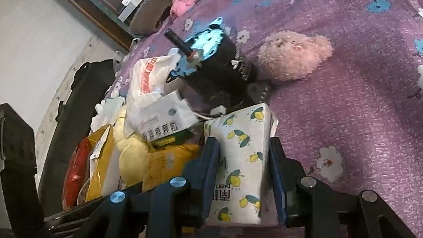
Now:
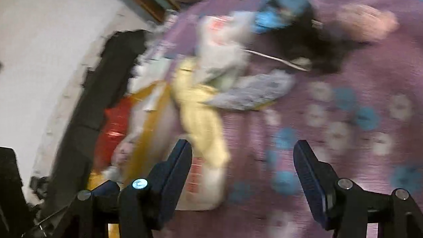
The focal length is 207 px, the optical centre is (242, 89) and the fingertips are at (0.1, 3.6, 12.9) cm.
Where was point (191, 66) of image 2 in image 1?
[125, 114]
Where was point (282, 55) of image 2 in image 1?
[205, 103]
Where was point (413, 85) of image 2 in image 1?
[347, 133]
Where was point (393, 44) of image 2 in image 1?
[326, 77]
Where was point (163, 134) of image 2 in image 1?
[111, 182]
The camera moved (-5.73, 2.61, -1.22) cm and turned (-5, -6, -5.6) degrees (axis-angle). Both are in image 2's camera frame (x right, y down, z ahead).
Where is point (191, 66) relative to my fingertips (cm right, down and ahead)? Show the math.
Same point in image 1: (125, 114)
Lens distortion: too large to triangulate
Estimated depth ~ 25.4 cm
Right of the camera ~ -6.4 cm
Down from the camera ~ -2.9 cm
From the fingertips = (right, down, depth) - fingertips = (-6.4, -2.9, 25.4) - (0.1, 3.6, 12.9) = (-6.5, -6.5, 12.5) cm
Between the fingers? no
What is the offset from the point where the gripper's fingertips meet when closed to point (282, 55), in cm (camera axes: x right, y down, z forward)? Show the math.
Same point in image 1: (205, 103)
Lens distortion: small
With the camera's turn undone = (205, 103) rotated by (5, 6, 5.6) degrees = (227, 82)
Parallax in x = 227 - 282 = -55 px
Pixels from centre = 227 - 242 = -15 px
Depth = (focal length * move right - pixels from centre * move ahead) / parallax = (207 * (-5.73) - (-15) * (-1.22)) / (-55) = (-1186.11 - 18.3) / (-55) = -1204.41 / (-55) = 21.9 cm
Right of the camera = (x - centre x) * depth / focal length = (282 - 242) * 21.9 / 207 = 4.2 cm
Down from the camera = (y - centre y) * depth / focal length = (55 - 89) * 21.9 / 207 = -3.6 cm
From the fingertips = (right, down, depth) - fingertips = (4.2, -3.6, 21.9) - (0.1, 3.6, 12.9) = (4.1, -7.2, 9.0) cm
Between the fingers? no
